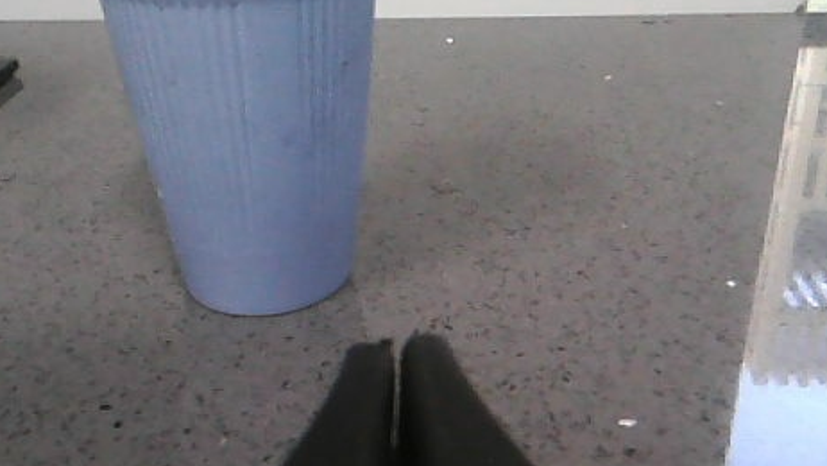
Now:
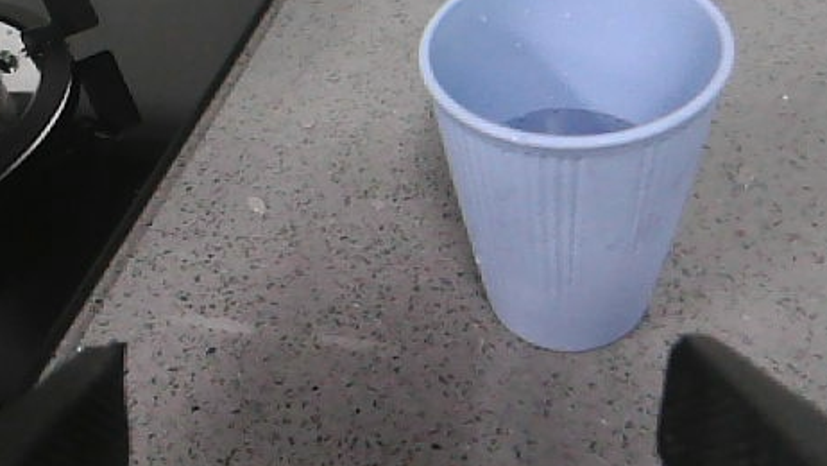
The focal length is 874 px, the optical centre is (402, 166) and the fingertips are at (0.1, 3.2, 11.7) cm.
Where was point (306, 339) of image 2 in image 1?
out of view
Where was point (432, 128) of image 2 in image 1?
[142, 170]
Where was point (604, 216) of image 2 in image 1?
[272, 91]
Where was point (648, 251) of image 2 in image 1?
[330, 161]
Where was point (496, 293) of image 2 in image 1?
[184, 246]
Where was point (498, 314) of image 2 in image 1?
[193, 291]
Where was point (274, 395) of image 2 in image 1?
out of view
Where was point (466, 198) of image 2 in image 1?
[136, 109]
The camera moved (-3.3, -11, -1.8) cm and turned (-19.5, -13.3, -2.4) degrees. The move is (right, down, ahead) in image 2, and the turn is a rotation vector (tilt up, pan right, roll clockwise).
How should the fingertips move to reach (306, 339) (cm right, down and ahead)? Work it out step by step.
Match in image 1: out of view, so can't triangulate
Estimated depth ≈ 30.7 cm
Right of the camera = (x - centre x) * depth / focal length = (306 - 402) * 30.7 / 874 = -3.4 cm
Down from the camera = (y - centre y) * depth / focal length = (339 - 166) * 30.7 / 874 = 6.1 cm
From the fingertips = (right, down, depth) - fingertips = (-3.4, 6.1, 30.7) - (0.1, 3.2, 11.7) = (-3.5, 2.9, 19.0) cm
Would the fingertips close on that exact spot? no
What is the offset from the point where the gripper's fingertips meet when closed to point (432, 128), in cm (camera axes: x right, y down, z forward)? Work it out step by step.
Match in image 1: (142, 170)
Lens distortion: small
With the camera's turn undone = (142, 170) rotated by (19.5, 13.3, 2.4) degrees = (352, -141)
Parallax in y = -141 - 128 = -269 px
Pixels from centre = -141 - 166 = -307 px
Depth = (focal length * move down - pixels from centre * move ahead) / parallax = (874 * (-11) - (-307) * (-1.8)) / (-269) = (-9614 - 552.6) / (-269) = -10166.6 / (-269) = 37.8 cm
Right of the camera = (x - centre x) * depth / focal length = (432 - 402) * 37.8 / 874 = 1.3 cm
Down from the camera = (y - centre y) * depth / focal length = (128 - 166) * 37.8 / 874 = -1.6 cm
From the fingertips = (right, down, depth) - fingertips = (1.3, -1.6, 37.8) - (0.1, 3.2, 11.7) = (1.2, -4.8, 26.1) cm
Would the fingertips close on that exact spot? no
